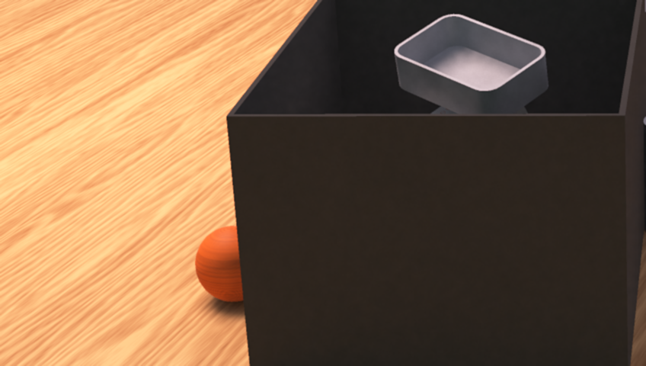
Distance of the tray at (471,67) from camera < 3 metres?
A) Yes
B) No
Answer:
A)
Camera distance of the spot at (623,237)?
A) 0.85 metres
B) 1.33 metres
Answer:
B)
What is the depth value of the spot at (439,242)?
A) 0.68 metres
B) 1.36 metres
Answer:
B)
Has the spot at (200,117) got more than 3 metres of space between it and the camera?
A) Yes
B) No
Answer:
B)
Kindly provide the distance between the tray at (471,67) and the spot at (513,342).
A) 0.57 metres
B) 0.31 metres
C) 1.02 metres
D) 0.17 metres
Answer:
B)
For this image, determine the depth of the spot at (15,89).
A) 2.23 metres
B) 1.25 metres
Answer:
A)
